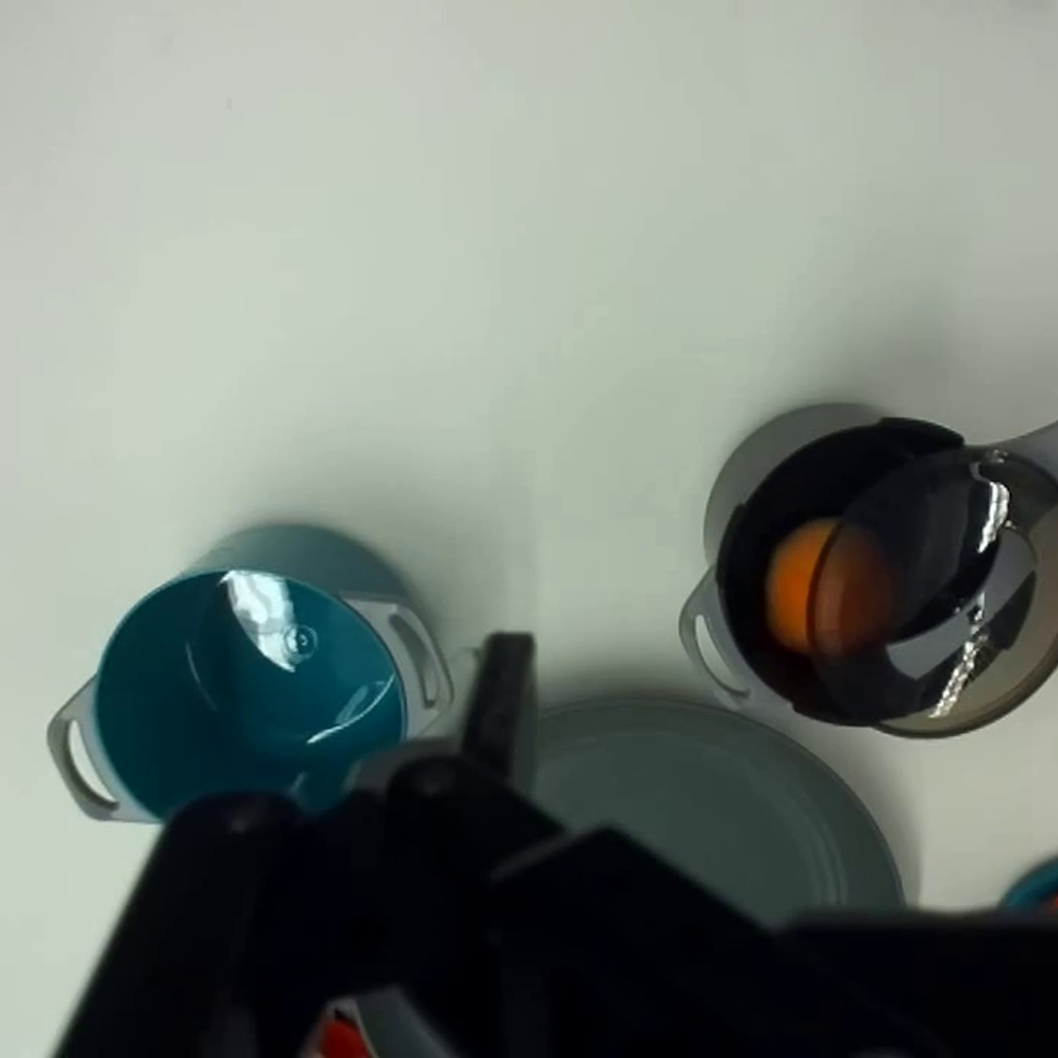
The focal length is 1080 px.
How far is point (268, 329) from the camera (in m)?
0.441
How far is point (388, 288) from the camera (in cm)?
43.8
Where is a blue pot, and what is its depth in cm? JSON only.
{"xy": [272, 666], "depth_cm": 48.1}
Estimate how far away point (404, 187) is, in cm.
42.7
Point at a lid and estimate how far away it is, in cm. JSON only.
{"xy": [951, 582], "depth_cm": 38.5}
